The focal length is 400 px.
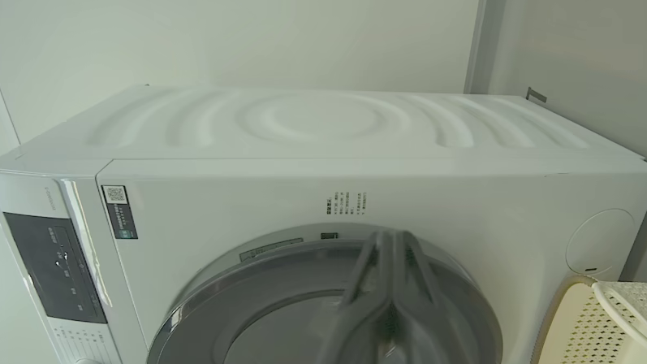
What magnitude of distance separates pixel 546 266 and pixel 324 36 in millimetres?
699

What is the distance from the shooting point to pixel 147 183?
399 millimetres

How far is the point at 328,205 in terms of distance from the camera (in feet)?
1.395

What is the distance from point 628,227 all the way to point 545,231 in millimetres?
110

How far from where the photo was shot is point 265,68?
3.181 feet

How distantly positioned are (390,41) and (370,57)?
0.057 meters

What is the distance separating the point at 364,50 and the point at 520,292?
66.6cm

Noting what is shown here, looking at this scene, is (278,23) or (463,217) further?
(278,23)

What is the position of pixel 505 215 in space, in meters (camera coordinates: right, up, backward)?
(0.210, -0.037, -0.436)

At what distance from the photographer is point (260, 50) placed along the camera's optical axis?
953 mm

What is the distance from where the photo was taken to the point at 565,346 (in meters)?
0.478

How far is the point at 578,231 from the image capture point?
17.29 inches

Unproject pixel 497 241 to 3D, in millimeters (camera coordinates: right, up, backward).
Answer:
(206, -69, -446)

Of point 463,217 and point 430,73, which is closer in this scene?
point 463,217

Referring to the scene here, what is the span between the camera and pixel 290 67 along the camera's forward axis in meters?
0.965

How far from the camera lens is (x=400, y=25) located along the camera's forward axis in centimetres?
92.4

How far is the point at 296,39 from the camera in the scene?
0.943 m

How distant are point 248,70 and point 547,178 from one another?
2.408 feet

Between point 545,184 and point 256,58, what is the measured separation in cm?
72.1

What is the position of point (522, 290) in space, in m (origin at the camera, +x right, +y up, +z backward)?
(0.254, -0.137, -0.467)
